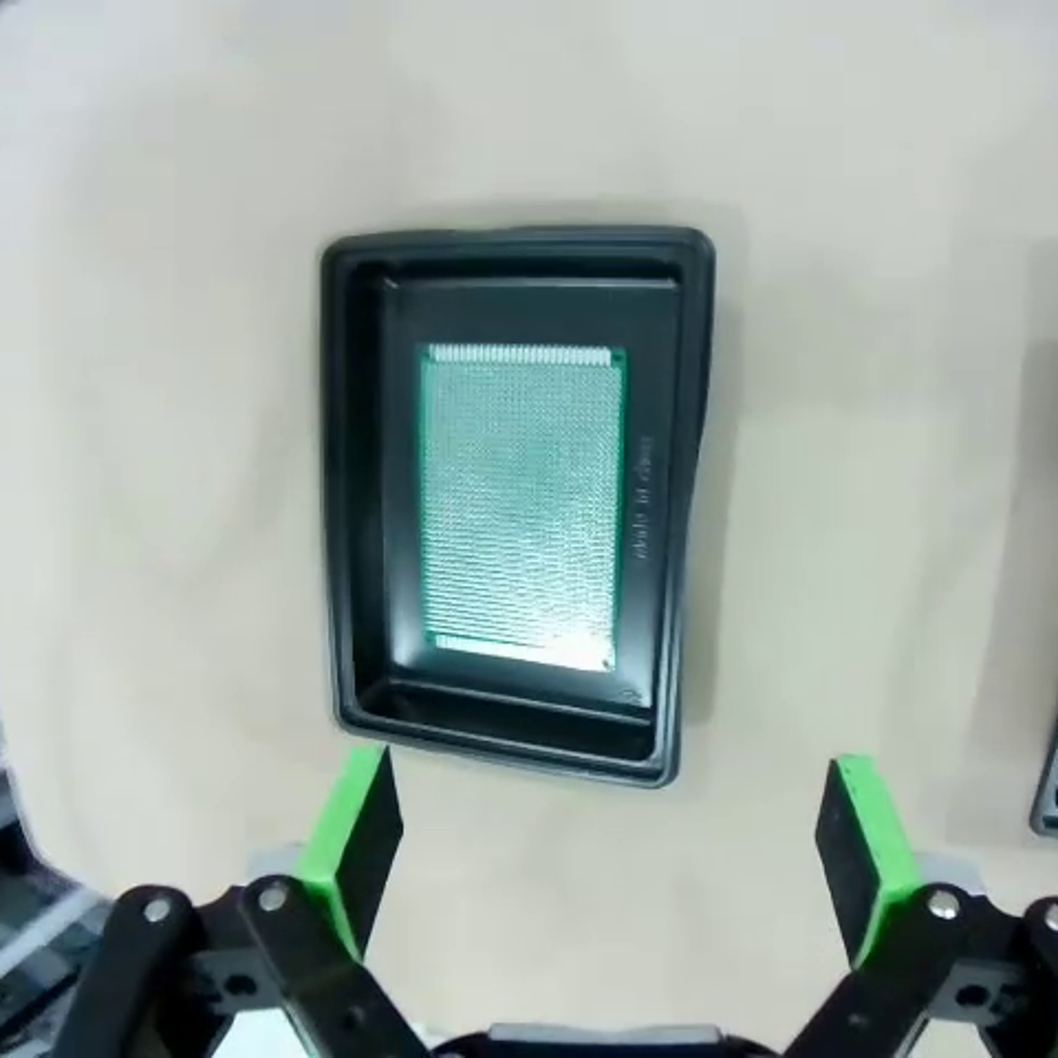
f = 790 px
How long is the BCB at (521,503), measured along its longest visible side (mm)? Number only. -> 120
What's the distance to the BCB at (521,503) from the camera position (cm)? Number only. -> 29.2
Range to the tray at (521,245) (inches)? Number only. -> 9.7
